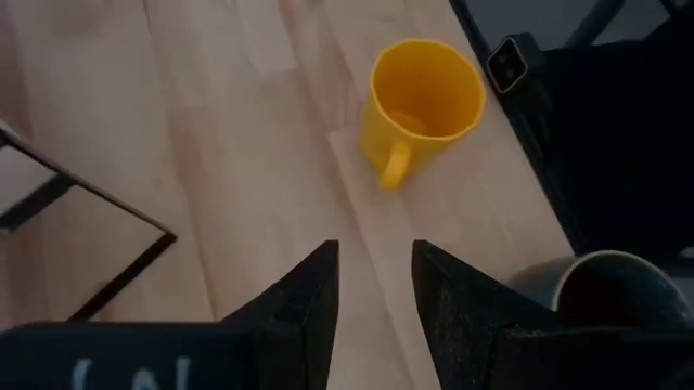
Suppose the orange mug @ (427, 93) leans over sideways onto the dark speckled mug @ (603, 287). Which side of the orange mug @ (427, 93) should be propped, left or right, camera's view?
right
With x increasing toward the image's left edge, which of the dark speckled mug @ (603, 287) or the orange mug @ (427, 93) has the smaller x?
the dark speckled mug
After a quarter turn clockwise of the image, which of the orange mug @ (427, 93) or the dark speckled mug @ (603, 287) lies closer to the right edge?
the orange mug
